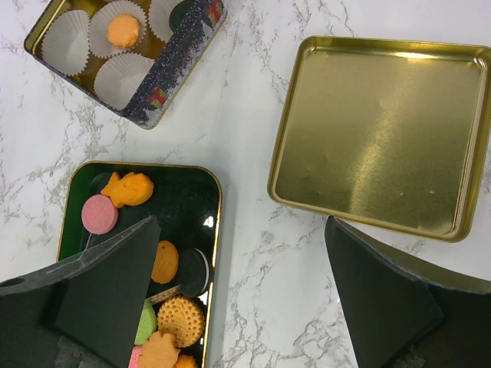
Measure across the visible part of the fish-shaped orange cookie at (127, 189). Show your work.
Physical size: about 3.4 cm
Opposite edges: (127, 174), (127, 205)
Size in the image = 205 - 174 = 31 px
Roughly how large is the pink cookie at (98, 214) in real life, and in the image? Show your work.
Physical size: about 4.3 cm
Opposite edges: (85, 228), (111, 202)
Size in the image = sqrt((111 - 85)^2 + (228 - 202)^2) = 37 px
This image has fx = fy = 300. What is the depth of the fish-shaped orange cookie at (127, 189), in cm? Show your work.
Depth = focal length * physical size / size in the image = 300 * 3.4 / 31 = 32.9 cm
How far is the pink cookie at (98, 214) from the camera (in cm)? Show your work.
Depth = focal length * physical size / size in the image = 300 * 4.3 / 37 = 34.9 cm
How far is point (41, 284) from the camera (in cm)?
7.2
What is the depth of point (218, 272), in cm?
30.4
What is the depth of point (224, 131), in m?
0.324
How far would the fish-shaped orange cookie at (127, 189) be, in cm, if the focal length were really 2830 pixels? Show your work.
Depth = focal length * physical size / size in the image = 2830 * 3.4 / 31 = 310.4 cm
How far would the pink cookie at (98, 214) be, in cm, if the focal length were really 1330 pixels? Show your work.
Depth = focal length * physical size / size in the image = 1330 * 4.3 / 37 = 154.6 cm
